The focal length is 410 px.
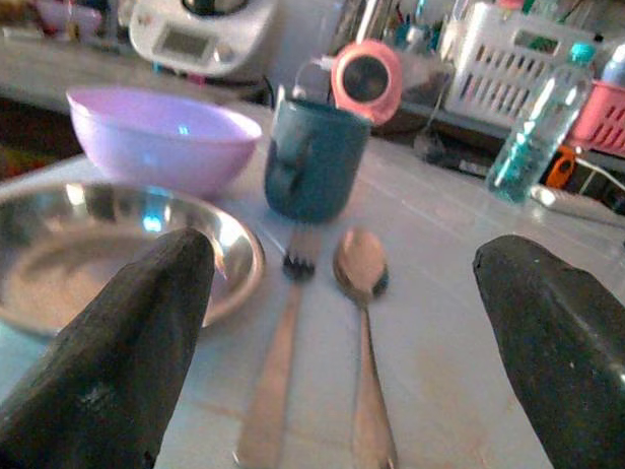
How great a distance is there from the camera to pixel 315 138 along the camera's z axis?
28.9cm

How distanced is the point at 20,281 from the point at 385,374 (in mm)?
174

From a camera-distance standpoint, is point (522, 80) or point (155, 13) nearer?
point (522, 80)

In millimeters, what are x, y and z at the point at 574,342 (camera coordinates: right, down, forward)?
(41, 17, 64)

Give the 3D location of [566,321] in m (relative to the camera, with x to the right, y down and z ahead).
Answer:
(0.041, 0.014, 0.067)

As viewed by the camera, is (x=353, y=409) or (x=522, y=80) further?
(x=522, y=80)

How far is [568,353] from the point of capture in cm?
6.6

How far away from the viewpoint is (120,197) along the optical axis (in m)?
0.241

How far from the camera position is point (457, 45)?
737 mm

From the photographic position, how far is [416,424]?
0.178 meters

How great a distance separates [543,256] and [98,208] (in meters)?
0.228

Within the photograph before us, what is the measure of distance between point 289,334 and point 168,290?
0.141m

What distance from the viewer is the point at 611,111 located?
675mm

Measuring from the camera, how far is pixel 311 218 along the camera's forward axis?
0.320 meters

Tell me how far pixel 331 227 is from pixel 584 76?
428mm

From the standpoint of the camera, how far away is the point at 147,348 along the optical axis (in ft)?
0.213

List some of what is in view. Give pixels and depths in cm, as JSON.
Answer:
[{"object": "spoon", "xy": [361, 282], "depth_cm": 25.8}, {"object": "fork", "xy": [278, 362], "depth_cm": 18.8}]

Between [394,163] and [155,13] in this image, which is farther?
[155,13]
